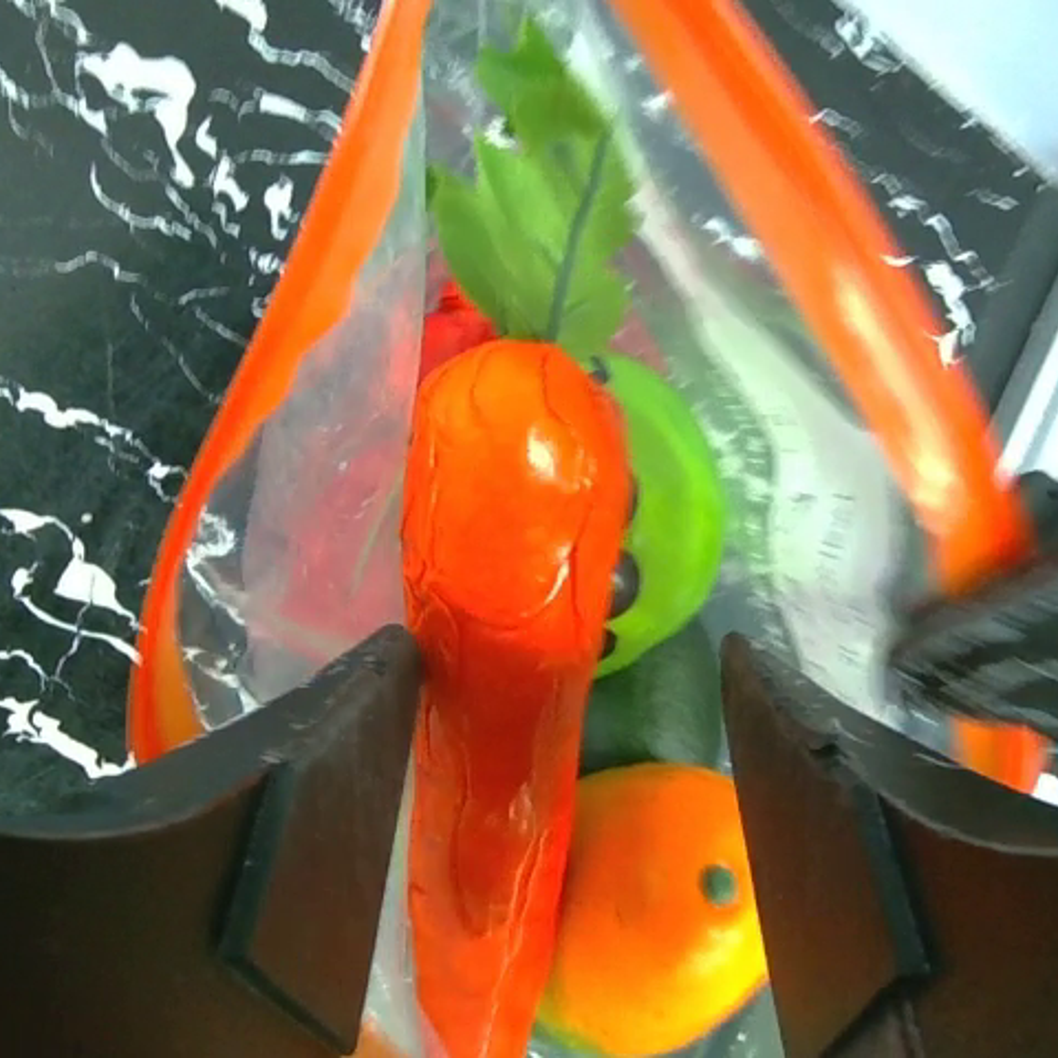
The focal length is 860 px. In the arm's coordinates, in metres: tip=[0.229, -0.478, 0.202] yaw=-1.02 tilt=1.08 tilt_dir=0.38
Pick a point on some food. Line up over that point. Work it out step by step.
Food: pixel (660, 957)
Spot straight below the gripper: (571, 648)
Gap right in the image ~ 0.025 m
Gap up in the image ~ -0.058 m
Image right, in the arm's axes = (cos(yaw), sin(yaw)) = (cos(-1.02), sin(-1.02)) = (0.523, -0.852)
Image up, in the arm's axes = (-sin(yaw), cos(yaw)) = (0.852, 0.523)
Move = gap right * image right + gap up * image up = 0.025 * (0.523, -0.852) + (-0.058) * (0.852, 0.523) = (-0.036, -0.052) m
New position = tip + move = (0.229, -0.478) + (-0.036, -0.052) = (0.193, -0.530) m
Distance to move = sqrt((-0.036)**2 + (-0.052)**2) = 0.063 m
Lined up to begin with (within 0.02 m)? 0.063 >= 0.02, so no
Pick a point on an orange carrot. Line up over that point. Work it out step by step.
Orange carrot: pixel (519, 461)
Spot straight below the gripper: (571, 648)
Gap right in the image ~ -0.015 m
Gap up in the image ~ 0.028 m
Image right, in the arm's axes = (cos(yaw), sin(yaw)) = (cos(-1.02), sin(-1.02)) = (0.523, -0.852)
Image up, in the arm's axes = (-sin(yaw), cos(yaw)) = (0.852, 0.523)
Move = gap right * image right + gap up * image up = -0.015 * (0.523, -0.852) + 0.028 * (0.852, 0.523) = (0.016, 0.027) m
New position = tip + move = (0.229, -0.478) + (0.016, 0.027) = (0.245, -0.451) m
Distance to move = sqrt(0.016**2 + 0.027**2) = 0.031 m
Lined up to begin with (within 0.02 m)? 0.031 >= 0.02, so no
